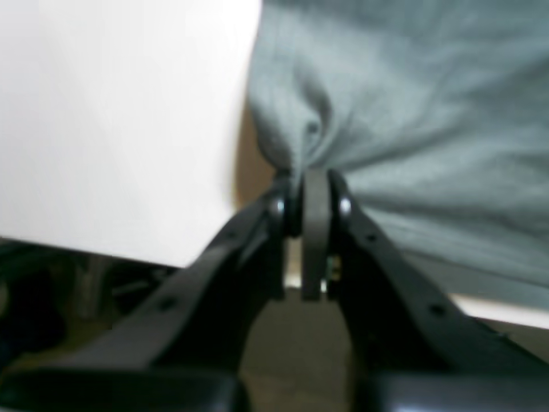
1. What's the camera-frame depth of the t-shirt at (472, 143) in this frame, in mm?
139 mm.
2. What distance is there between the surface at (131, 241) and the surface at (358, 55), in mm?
136 mm.
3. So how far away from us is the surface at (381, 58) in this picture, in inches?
5.5 in.
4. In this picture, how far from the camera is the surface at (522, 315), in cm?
14.5 cm.
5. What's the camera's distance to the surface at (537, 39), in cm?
13.6 cm.
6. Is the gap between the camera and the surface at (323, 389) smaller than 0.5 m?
Nope.
